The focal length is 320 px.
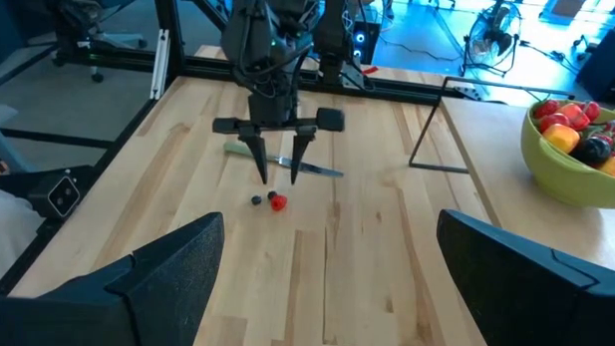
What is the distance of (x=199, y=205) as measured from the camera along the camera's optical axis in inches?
19.26

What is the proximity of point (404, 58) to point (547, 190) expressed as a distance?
2.675 meters

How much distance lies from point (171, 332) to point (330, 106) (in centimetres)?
69.1

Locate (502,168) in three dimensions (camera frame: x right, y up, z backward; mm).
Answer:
(238, 6, -391)

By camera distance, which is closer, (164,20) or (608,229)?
(608,229)

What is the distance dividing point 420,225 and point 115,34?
9.474 ft

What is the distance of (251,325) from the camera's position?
0.370m

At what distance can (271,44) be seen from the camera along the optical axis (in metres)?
0.367

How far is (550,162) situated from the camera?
0.308 metres

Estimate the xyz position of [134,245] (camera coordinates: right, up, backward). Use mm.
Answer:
(-231, -97, -429)

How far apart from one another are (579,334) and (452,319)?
1.282 ft

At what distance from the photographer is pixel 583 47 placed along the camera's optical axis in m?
3.258

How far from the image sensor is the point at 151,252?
0.075m

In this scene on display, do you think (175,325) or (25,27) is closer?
(175,325)

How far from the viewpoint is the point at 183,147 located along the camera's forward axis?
58.2 cm

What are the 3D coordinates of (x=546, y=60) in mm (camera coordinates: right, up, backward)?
(2378, 1119, -3176)

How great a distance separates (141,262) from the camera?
70 millimetres

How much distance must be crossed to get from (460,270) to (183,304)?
0.268 ft

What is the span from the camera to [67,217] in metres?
0.446

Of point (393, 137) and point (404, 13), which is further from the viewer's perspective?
point (404, 13)

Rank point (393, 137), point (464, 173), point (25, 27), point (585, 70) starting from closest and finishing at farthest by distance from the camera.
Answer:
point (464, 173) → point (393, 137) → point (25, 27) → point (585, 70)

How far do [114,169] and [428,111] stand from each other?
661 millimetres

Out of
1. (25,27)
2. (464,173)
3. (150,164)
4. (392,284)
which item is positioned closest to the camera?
(392,284)
